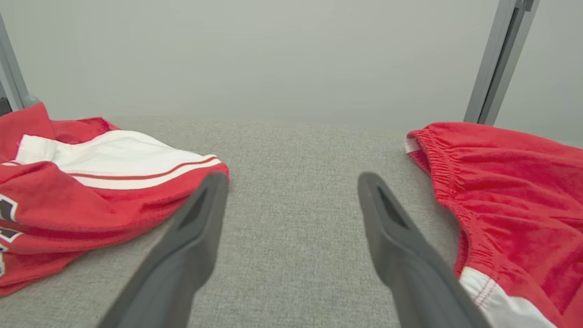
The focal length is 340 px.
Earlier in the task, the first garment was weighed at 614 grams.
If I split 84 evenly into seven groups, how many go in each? Each group gets 12.
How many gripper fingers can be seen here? Two
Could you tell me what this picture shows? Two red and white pieces of clothing lie on a speckled grey surface, with a gripper's dark fingers in front and a pale wall behind.
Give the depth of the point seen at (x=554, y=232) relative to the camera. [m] 0.206
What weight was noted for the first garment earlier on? 614 grams
